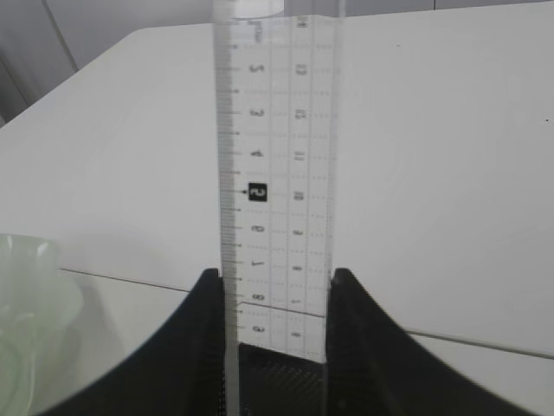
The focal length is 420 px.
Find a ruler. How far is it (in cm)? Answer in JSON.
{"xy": [275, 62], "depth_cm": 10.0}
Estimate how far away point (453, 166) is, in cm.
39.2
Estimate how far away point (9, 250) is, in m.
0.347
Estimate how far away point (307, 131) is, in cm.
10.5
